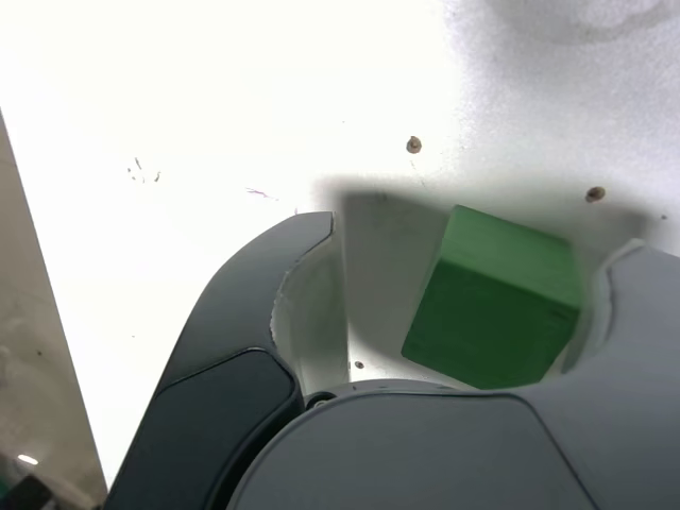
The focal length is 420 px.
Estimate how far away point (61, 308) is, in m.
0.27
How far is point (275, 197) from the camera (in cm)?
17.0
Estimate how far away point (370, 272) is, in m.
0.17
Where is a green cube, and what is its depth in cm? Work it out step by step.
Location: (494, 308)
Opposite edges: (429, 281), (573, 332)
Apparent span = sqrt((573 - 429)**2 + (332 - 281)**2) = 153 px
Real span ~ 4.0 cm
Depth = focal length * real span / apparent span = 420 * 4.0 / 153 = 11.0 cm
